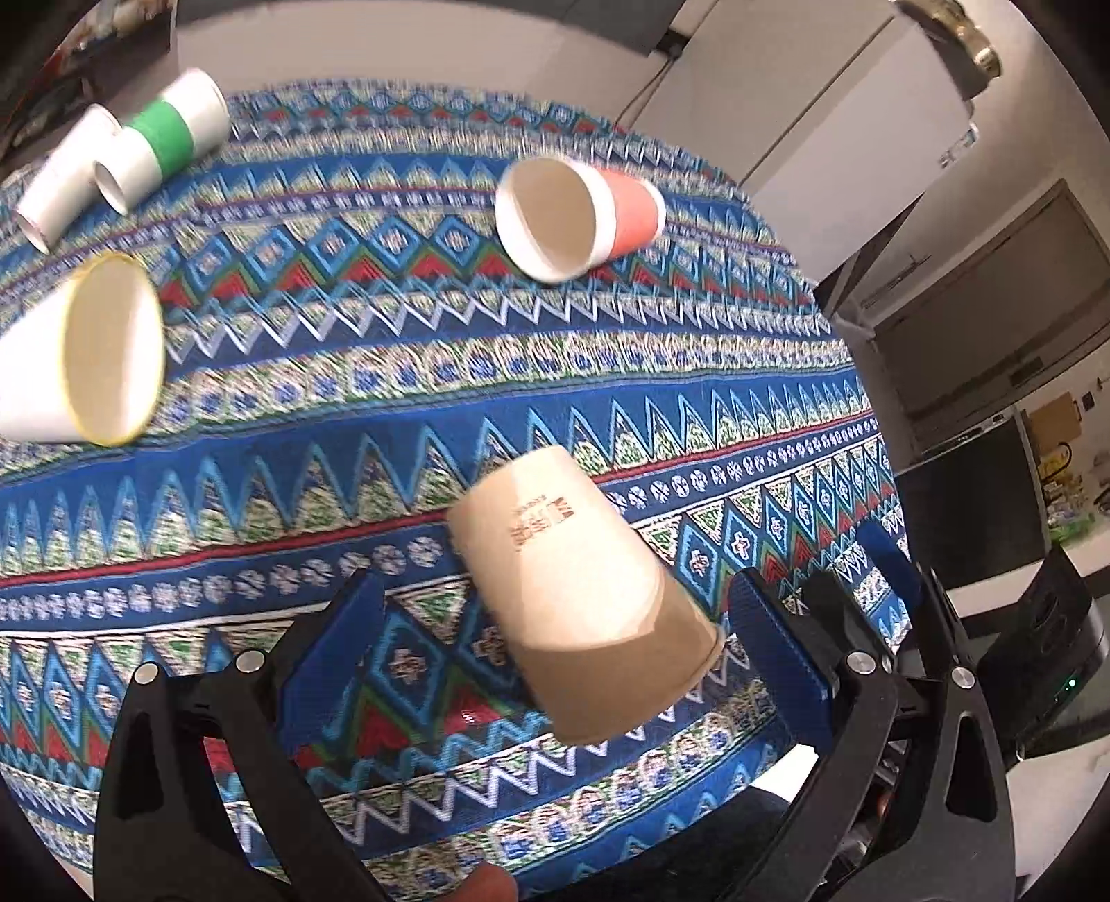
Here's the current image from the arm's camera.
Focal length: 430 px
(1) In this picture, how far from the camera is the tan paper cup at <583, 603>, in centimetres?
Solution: Close to 11.1 centimetres.
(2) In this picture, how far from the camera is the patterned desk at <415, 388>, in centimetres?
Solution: Close to 17.9 centimetres.
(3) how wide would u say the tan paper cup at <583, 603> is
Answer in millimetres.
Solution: The tan paper cup at <583, 603>: about 52 millimetres.
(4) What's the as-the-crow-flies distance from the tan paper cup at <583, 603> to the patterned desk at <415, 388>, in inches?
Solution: Around 4.7 inches.
